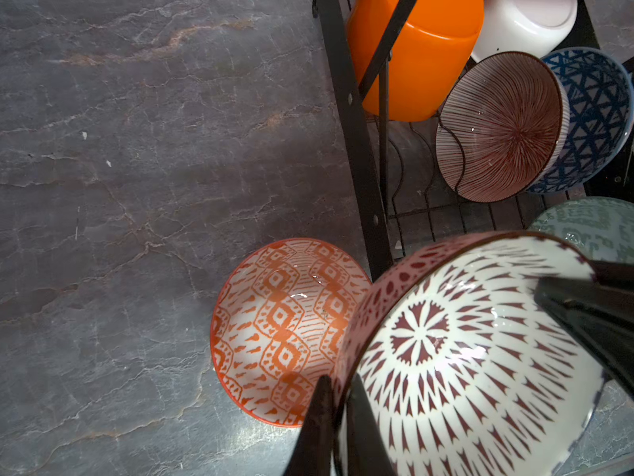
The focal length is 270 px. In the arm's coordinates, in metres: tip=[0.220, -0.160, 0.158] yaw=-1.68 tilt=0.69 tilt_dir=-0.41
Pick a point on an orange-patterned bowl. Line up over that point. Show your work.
Orange-patterned bowl: pixel (282, 330)
Going straight down, the gripper lands at: (339, 387)
Gap right in the image ≈ -0.015 m
Gap up in the image ≈ 0.001 m
Image right, in the arm's axes = (cos(yaw), sin(yaw)) = (cos(-1.68), sin(-1.68)) = (-0.109, -0.994)
Image up, in the arm's axes = (-sin(yaw), cos(yaw)) = (0.994, -0.109)
Move = gap right * image right + gap up * image up = -0.015 * (-0.109, -0.994) + 0.001 * (0.994, -0.109) = (0.003, 0.015) m
Goal = tip + move = (0.220, -0.160) + (0.003, 0.015) = (0.223, -0.145) m
Distance to move = sqrt(0.003^2 + 0.015^2) = 0.015 m
Already lined up (within 0.02 m)? 0.015 < 0.02, so yes
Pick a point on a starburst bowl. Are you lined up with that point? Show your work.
Starburst bowl: pixel (464, 362)
Going straight down, the gripper lands at: (339, 387)
Gap right in the image ≈ 0.076 m
Gap up in the image ≈ -0.003 m
Image right, in the arm's axes = (cos(yaw), sin(yaw)) = (cos(-1.68), sin(-1.68)) = (-0.109, -0.994)
Image up, in the arm's axes = (-sin(yaw), cos(yaw)) = (0.994, -0.109)
Move = gap right * image right + gap up * image up = 0.076 * (-0.109, -0.994) + (-0.003) * (0.994, -0.109) = (-0.011, -0.075) m
Goal = tip + move = (0.220, -0.160) + (-0.011, -0.075) = (0.209, -0.235) m
Distance to move = sqrt((-0.011)^2 + (-0.075)^2) = 0.076 m
Lined up (within 0.02 m)? 0.076 >= 0.02, so no
